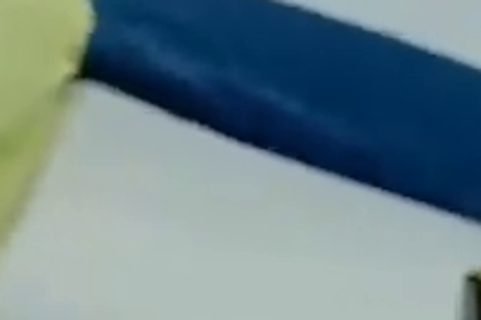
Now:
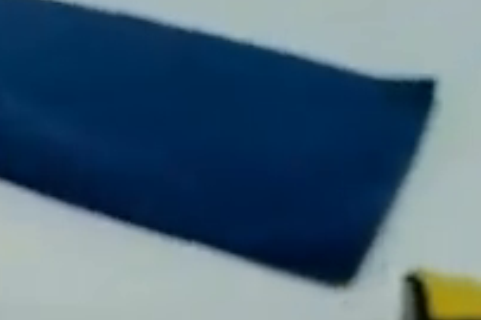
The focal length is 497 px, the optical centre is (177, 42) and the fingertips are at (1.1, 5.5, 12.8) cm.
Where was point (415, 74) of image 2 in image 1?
out of view
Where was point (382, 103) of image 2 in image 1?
out of view
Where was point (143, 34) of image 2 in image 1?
[373, 44]
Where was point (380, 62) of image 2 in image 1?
out of view
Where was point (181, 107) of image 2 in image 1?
[416, 106]
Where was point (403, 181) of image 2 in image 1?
out of view
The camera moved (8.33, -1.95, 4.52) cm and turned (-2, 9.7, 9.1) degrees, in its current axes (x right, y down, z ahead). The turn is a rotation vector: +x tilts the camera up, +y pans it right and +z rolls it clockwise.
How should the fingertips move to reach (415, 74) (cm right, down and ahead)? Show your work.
Match in image 1: out of view, so can't triangulate
Depth by eye ≈ 18.5 cm
Right of the camera ≈ 9.7 cm
Down from the camera ≈ 1.3 cm
From the fingertips = (right, down, depth) - fingertips = (9.7, 1.3, 18.5) - (1.1, 5.5, 12.8) = (8.6, -4.2, 5.7) cm
Between the fingers? no
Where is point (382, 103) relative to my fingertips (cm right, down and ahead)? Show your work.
Match in image 1: out of view, so can't triangulate
Depth by eye ≈ 17.9 cm
Right of the camera ≈ 7.9 cm
Down from the camera ≈ 2.3 cm
From the fingertips = (right, down, depth) - fingertips = (7.9, 2.3, 17.9) - (1.1, 5.5, 12.8) = (6.8, -3.2, 5.1) cm
Between the fingers? no
